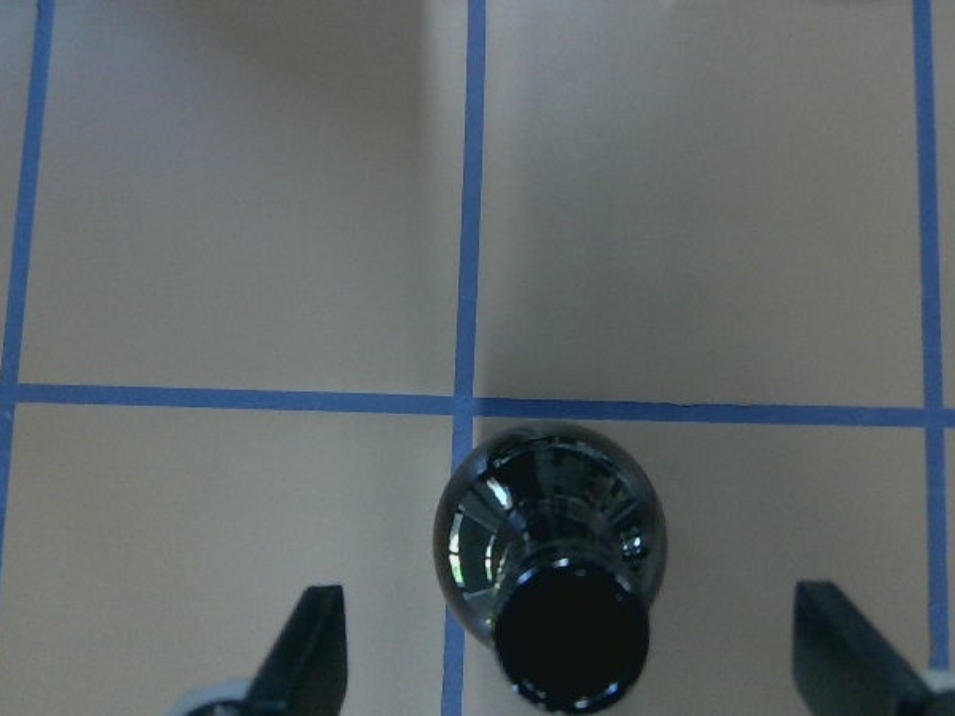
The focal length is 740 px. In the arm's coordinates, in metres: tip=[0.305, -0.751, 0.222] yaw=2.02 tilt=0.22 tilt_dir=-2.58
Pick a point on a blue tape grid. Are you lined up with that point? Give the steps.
Blue tape grid: pixel (462, 404)
Going straight down, the gripper lands at: (564, 600)
Error right in the picture ~ -0.041 m
Error up in the picture ~ 0.048 m
Picture right, in the arm's axes = (cos(yaw), sin(yaw)) = (cos(2.02), sin(2.02)) = (-0.434, 0.901)
Picture up, in the arm's axes = (-sin(yaw), cos(yaw)) = (-0.901, -0.434)
Move = error right * picture right + error up * picture up = -0.041 * (-0.434, 0.901) + 0.048 * (-0.901, -0.434) = (-0.025, -0.058) m
New position = tip + move = (0.305, -0.751) + (-0.025, -0.058) = (0.280, -0.809) m
Length of the move = sqrt((-0.025)**2 + (-0.058)**2) = 0.063 m
Lined up (within 0.02 m)? 0.063 >= 0.02, so no
